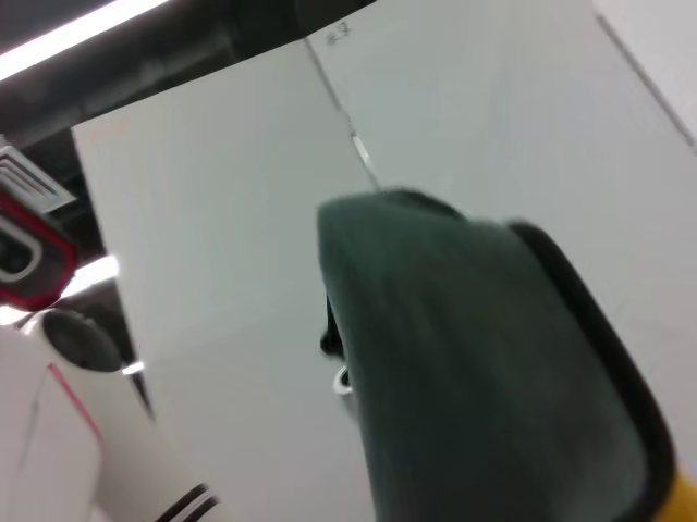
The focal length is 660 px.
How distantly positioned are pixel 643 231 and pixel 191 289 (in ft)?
1.927

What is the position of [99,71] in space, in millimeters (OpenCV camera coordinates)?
(-1155, -866, 3003)

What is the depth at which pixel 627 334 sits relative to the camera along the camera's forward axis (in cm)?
79.5

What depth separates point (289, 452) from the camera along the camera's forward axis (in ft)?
2.604

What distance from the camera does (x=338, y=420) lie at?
0.801 metres

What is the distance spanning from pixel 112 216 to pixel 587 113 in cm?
67.3

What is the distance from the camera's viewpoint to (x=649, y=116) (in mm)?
883

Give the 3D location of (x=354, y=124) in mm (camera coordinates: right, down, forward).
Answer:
(-2, -198, 942)

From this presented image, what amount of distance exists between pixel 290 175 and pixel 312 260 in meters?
0.134

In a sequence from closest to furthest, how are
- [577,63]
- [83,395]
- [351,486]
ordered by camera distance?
[83,395] < [351,486] < [577,63]

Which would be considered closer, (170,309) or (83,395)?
(83,395)

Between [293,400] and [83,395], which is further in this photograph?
[293,400]

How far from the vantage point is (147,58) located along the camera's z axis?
117.82 inches

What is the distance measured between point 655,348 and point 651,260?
110 mm

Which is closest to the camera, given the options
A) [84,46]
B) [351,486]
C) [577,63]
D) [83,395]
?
[83,395]

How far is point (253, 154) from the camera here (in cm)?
94.6

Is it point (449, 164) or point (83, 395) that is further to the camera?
point (449, 164)

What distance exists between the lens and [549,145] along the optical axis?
889 millimetres

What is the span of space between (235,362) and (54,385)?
0.459 m

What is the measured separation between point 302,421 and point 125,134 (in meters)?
0.509

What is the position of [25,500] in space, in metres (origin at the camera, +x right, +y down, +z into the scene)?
(-0.158, 0.114, 0.317)

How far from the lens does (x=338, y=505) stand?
76.7 cm

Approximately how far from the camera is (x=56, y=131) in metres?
2.990
